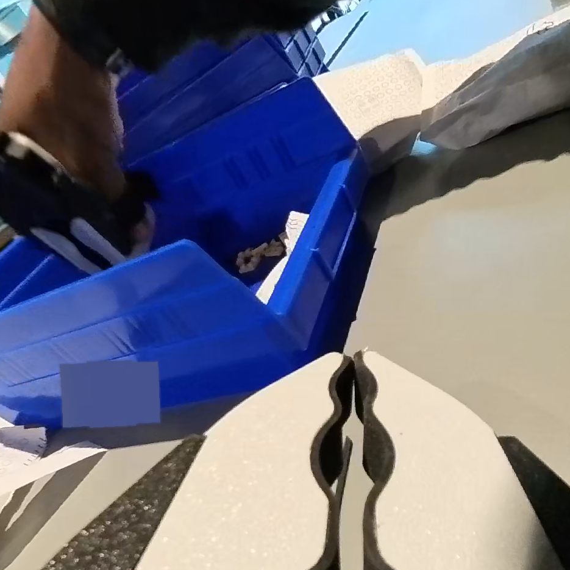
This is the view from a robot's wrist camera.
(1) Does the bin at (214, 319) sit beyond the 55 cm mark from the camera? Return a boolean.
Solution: False
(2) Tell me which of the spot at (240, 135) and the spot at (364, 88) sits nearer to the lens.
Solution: spot at (240, 135)
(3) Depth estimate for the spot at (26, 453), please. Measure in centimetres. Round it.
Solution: 37
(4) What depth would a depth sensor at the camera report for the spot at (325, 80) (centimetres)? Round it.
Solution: 51
